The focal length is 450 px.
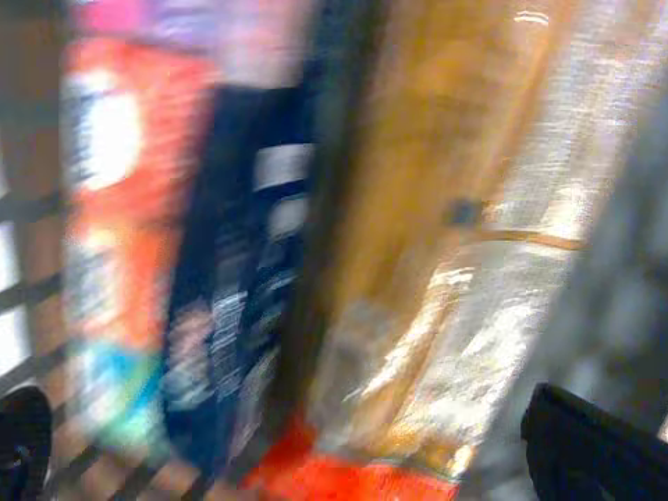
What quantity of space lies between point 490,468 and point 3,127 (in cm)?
23.8

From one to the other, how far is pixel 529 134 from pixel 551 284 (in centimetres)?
5.0

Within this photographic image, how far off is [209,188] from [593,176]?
0.365ft

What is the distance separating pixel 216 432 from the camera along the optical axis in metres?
0.173

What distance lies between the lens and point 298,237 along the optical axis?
0.556 feet

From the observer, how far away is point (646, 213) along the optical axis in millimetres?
157

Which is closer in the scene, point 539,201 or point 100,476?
point 539,201

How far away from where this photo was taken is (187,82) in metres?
0.129

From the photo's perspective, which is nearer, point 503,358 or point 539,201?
point 539,201

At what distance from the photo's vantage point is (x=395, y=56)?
0.442 ft

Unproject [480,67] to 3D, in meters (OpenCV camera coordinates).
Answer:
(0.039, -0.049, 0.124)

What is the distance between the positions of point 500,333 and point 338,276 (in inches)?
2.24

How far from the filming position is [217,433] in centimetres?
17.3

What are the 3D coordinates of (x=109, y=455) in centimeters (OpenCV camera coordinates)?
(-11.6, 10.6, 22.4)

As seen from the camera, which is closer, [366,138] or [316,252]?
[366,138]

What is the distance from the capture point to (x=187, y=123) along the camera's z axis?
132mm

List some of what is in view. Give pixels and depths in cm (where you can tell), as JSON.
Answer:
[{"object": "dark blue pack", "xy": [228, 279], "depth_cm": 14.8}, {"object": "clear crinkly pack", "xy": [469, 320]}, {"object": "red-orange bag", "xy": [373, 472], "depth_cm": 18.0}]

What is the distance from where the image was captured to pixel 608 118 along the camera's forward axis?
0.411 feet
